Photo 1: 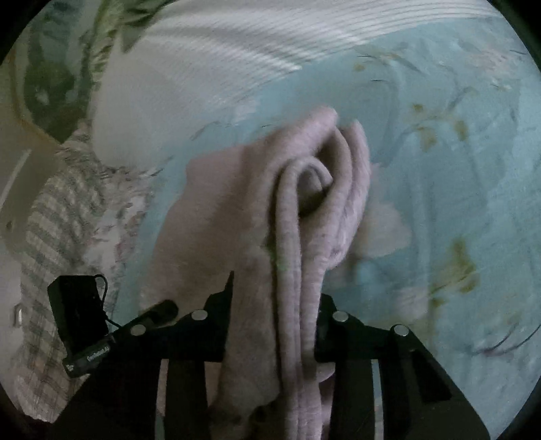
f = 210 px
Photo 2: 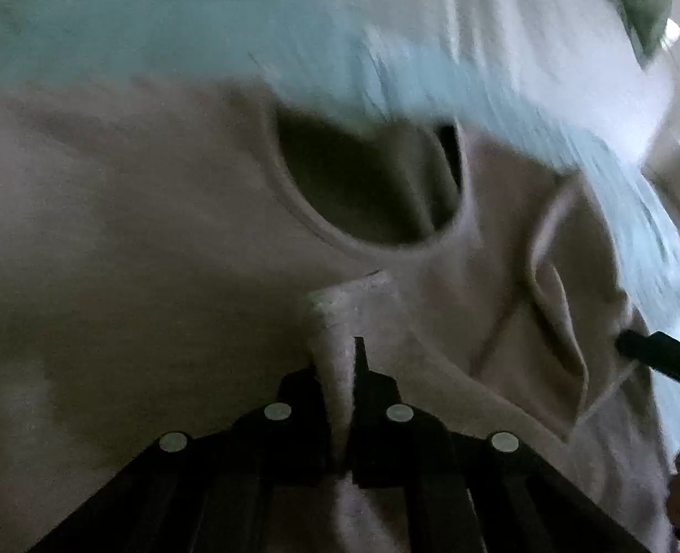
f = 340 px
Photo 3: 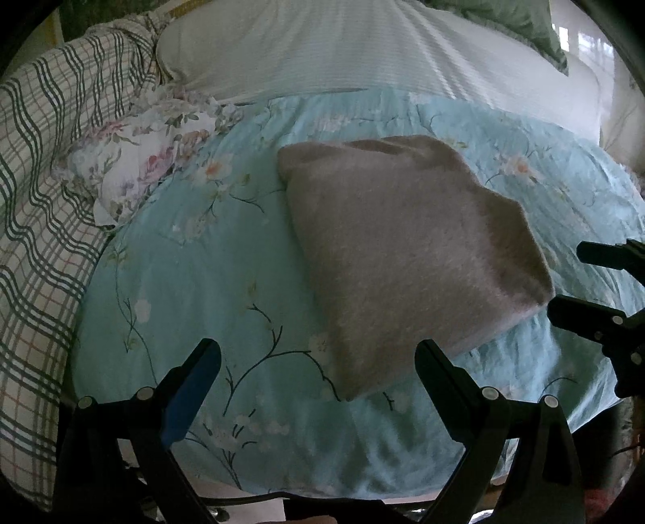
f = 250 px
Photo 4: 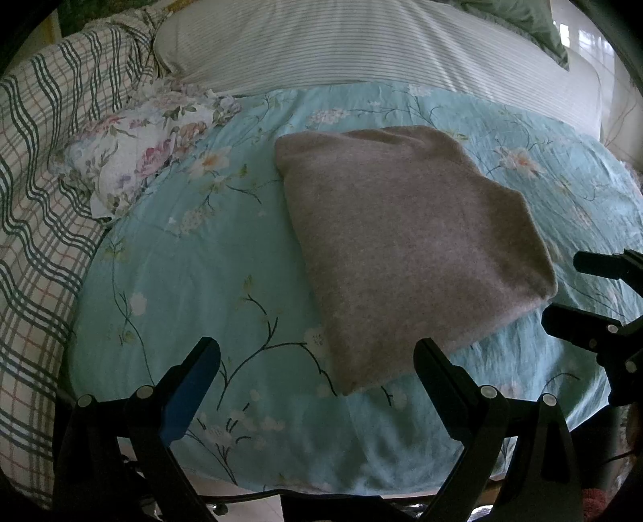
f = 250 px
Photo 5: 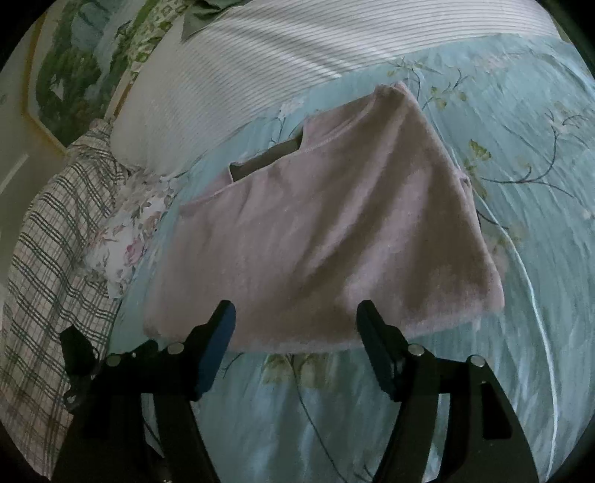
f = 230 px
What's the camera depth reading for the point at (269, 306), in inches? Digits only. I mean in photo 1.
2.9
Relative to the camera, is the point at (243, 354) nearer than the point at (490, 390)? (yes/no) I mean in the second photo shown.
Yes
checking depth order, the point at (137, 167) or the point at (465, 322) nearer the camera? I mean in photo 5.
point at (465, 322)
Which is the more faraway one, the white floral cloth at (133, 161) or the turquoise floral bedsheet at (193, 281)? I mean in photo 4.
white floral cloth
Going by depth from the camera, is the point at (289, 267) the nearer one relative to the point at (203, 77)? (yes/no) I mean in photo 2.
Yes
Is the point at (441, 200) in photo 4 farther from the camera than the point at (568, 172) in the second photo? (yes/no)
No
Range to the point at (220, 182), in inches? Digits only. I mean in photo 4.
13.6
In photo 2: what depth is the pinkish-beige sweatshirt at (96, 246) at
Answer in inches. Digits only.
4.8
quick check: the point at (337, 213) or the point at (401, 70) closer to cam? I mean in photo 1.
point at (337, 213)
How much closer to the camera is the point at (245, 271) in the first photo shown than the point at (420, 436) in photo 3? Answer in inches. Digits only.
2.5
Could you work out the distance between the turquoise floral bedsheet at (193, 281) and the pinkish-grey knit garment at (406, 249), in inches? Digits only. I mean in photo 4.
8.3
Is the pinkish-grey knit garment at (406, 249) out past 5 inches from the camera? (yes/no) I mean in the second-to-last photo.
Yes
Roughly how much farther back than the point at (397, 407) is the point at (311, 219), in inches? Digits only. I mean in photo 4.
2.7
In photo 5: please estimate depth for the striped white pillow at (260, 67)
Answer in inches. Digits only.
15.0
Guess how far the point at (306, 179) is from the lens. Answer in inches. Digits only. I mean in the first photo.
3.8
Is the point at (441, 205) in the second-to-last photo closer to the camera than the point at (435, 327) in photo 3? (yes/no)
No
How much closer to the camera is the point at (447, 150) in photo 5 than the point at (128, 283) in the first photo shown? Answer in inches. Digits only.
13.1
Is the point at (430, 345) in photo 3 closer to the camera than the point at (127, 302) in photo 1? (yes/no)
Yes
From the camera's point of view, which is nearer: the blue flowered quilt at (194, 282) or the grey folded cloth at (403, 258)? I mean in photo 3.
grey folded cloth
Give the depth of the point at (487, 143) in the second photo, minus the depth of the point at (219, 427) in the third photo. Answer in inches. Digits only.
4.0
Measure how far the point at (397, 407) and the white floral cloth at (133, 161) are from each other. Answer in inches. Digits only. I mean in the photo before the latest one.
21.7
